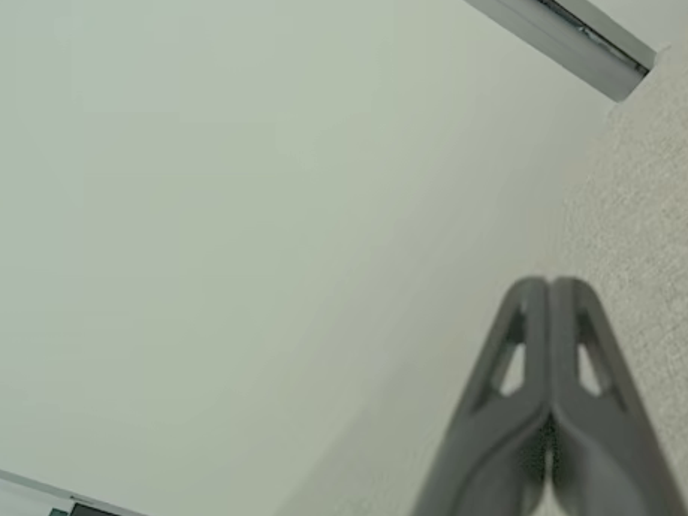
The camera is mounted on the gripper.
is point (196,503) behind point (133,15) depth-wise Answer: yes
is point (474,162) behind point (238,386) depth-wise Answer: no
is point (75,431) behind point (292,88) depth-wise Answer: yes
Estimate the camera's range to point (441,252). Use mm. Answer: 843
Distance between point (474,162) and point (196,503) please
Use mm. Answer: 778
